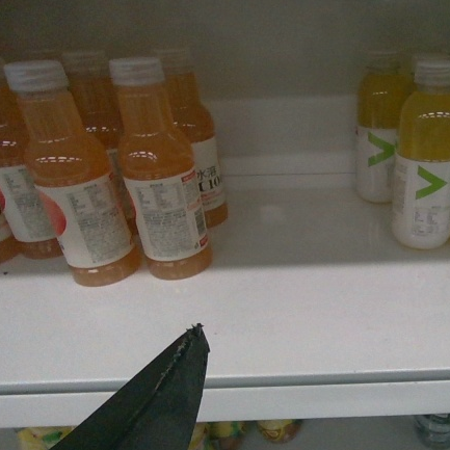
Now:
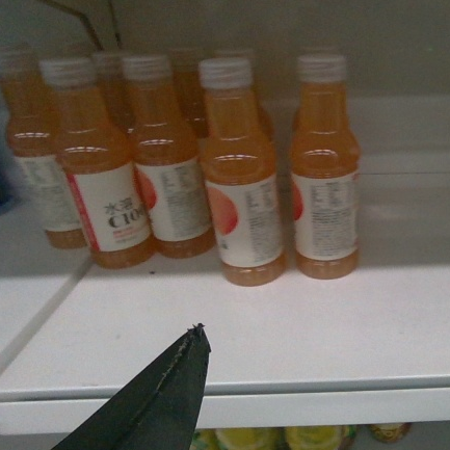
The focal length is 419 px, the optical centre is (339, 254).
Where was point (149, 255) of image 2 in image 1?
[10, 256]
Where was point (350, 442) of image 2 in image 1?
[236, 441]
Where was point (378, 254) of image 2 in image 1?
[237, 254]
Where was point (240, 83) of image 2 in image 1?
[52, 85]
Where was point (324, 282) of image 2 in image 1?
[170, 282]
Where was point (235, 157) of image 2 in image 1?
[57, 159]
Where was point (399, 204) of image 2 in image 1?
[284, 204]
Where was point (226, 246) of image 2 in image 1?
[63, 247]
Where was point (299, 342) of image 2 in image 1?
[113, 341]
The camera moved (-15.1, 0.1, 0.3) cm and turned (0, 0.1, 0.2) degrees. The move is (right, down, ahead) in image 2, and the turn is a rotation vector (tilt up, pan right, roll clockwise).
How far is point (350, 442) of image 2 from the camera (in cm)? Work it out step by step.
Match in image 1: (236, 441)
Lens distortion: small
Without the rotation = (236, 441) rotated by (0, -0.1, -0.2) degrees = (236, 441)
Shift in x = 236 − 350 = -114 px
Pixels from centre = 236 − 339 = -103 px
Depth = (focal length × move right − pixels from centre × move ahead) / shift = (419 × (-15.1) − (-103) × 0.3) / (-114) = (-6326.9 − (-30.9)) / (-114) = -6296 / (-114) = 55.2 cm
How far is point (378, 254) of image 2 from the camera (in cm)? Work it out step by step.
Match in image 1: (237, 254)
Lens distortion: small
Without the rotation = (237, 254) rotated by (0, -0.1, -0.2) degrees = (236, 254)
Shift in x = 236 − 378 = -142 px
Pixels from centre = 236 − 339 = -103 px
Depth = (focal length × move right − pixels from centre × move ahead) / shift = (419 × (-15.1) − (-103) × 0.3) / (-142) = (-6326.9 − (-30.9)) / (-142) = -6296 / (-142) = 44.3 cm
